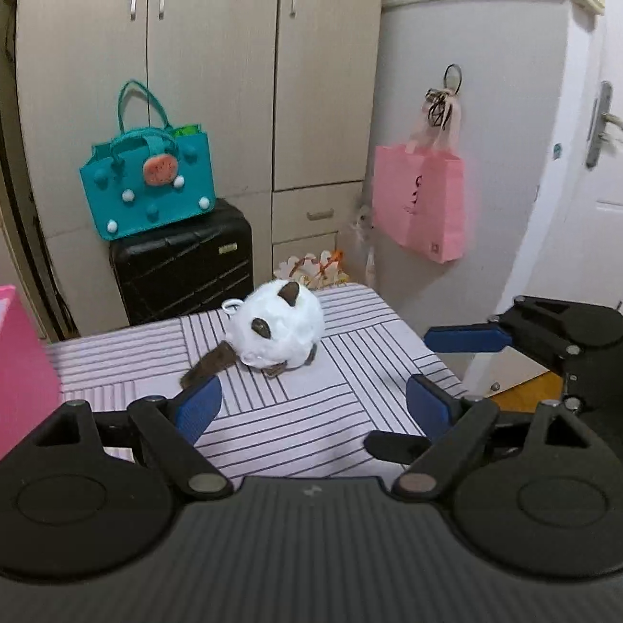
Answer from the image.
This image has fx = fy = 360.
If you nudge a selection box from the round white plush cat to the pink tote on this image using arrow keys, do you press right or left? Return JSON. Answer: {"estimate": "right"}
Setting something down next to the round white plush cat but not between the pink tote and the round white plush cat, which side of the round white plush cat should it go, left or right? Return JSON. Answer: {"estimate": "left"}
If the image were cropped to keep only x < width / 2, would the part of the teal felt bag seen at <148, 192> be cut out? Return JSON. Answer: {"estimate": "no"}
